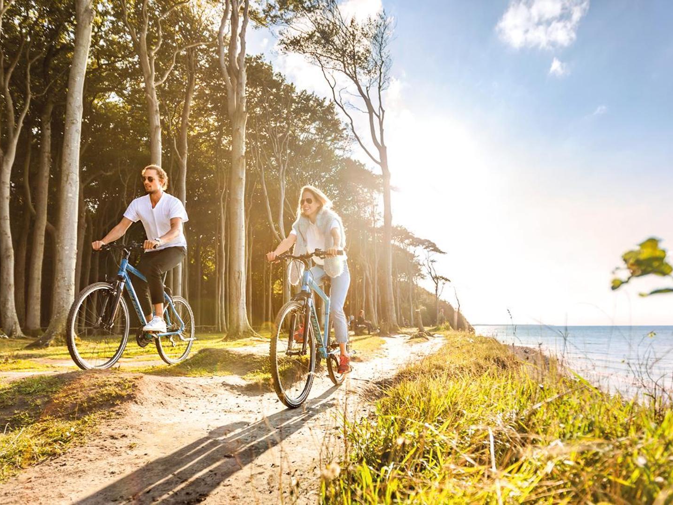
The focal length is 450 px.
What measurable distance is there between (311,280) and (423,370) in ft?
7.81

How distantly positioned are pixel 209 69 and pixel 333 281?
17415 millimetres

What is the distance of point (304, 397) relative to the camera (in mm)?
4665

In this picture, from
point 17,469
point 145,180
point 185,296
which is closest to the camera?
point 17,469

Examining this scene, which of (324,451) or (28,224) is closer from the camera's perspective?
(324,451)

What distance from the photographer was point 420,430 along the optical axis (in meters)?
2.80

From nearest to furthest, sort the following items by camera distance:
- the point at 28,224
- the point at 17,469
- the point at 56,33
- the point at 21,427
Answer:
1. the point at 17,469
2. the point at 21,427
3. the point at 56,33
4. the point at 28,224

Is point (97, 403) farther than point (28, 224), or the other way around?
point (28, 224)

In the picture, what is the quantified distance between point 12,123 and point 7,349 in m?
9.68

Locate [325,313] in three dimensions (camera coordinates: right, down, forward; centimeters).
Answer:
(-13, 72, 529)

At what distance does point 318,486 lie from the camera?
2621mm

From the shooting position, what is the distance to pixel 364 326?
944 inches

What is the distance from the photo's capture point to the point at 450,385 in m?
3.90

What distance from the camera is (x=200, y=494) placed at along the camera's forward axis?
259 centimetres

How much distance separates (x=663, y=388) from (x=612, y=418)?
85 cm

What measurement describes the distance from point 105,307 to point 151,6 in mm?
15496

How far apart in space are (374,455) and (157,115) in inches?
560

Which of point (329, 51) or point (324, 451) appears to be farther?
point (329, 51)

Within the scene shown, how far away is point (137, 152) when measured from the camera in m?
23.1

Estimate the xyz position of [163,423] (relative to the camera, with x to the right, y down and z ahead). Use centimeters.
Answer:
(-150, 148, 390)

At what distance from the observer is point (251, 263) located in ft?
113

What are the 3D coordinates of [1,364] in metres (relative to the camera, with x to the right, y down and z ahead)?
(-4.96, 1.67, 6.66)

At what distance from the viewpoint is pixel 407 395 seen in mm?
3754
